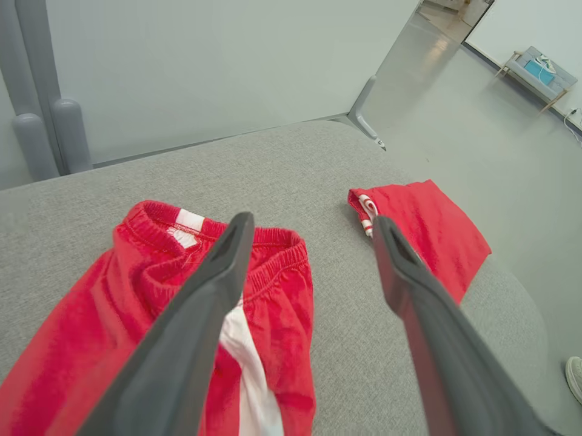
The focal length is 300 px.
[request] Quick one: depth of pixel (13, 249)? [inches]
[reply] 7.7 inches.
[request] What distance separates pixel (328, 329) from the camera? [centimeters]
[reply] 24.6 centimeters.
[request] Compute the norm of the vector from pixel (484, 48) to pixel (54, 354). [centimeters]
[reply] 308.0 centimeters.
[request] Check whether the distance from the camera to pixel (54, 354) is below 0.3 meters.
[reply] Yes.
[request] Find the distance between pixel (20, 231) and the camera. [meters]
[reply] 0.205 meters.
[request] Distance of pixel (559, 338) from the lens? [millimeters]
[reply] 813 millimeters.
